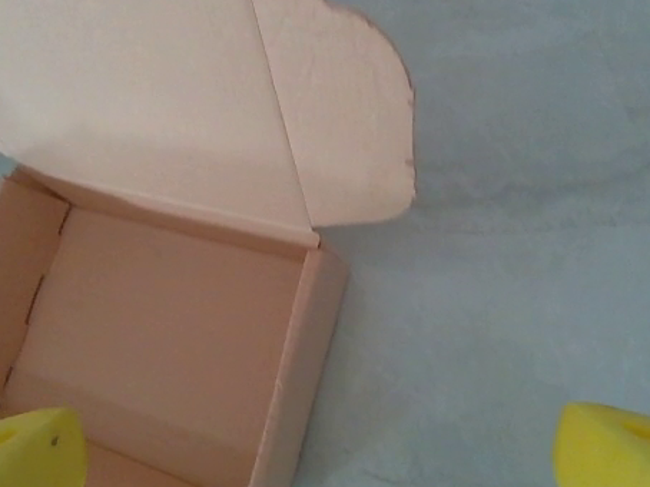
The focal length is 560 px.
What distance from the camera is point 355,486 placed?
0.214 m

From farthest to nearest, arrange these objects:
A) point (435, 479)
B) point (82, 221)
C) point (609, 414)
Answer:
point (82, 221), point (435, 479), point (609, 414)

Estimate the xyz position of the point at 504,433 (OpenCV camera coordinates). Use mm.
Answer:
(64, 68, 205)

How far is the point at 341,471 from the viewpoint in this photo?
0.217 m

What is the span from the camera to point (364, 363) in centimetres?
22.3

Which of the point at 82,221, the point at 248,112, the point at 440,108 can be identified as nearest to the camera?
the point at 248,112

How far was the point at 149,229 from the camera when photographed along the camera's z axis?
26.0 cm

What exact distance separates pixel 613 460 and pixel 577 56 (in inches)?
7.50

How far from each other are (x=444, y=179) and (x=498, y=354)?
0.071m

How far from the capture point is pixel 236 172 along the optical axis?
180 mm

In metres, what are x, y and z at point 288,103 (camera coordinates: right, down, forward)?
(-0.010, -0.036, 0.145)

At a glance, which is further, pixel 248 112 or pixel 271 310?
pixel 271 310

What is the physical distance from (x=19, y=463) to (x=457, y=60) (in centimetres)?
21.8

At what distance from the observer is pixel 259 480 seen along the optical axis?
18.1 cm

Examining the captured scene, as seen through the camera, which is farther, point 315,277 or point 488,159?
point 488,159

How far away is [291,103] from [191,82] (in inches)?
1.19

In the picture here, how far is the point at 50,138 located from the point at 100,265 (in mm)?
76

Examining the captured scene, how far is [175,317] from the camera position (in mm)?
248

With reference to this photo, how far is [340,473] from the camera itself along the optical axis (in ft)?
0.711

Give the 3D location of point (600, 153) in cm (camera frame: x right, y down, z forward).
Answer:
(10.5, -3.4, 21.5)

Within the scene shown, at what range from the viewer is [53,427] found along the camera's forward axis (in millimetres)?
85

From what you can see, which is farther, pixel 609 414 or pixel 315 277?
pixel 315 277

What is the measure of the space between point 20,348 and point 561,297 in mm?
241
